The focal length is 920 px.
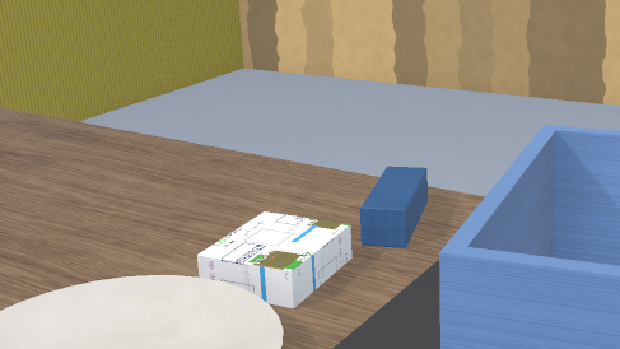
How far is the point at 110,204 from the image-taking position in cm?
80.9

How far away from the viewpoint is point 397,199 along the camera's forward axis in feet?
2.268

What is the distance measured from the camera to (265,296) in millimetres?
607

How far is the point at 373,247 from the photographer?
686mm

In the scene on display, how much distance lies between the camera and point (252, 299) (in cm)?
57.0

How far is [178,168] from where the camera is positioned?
89.3 centimetres

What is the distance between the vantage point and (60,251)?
0.715m

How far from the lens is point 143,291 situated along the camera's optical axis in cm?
60.2

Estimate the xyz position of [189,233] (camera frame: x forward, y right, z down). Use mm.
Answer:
(734, -94, 46)

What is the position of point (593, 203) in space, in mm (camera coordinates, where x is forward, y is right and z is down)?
(535, 169, 17)

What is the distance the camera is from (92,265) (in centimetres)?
68.7

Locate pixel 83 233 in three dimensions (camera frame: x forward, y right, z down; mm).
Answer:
(747, -178, 46)
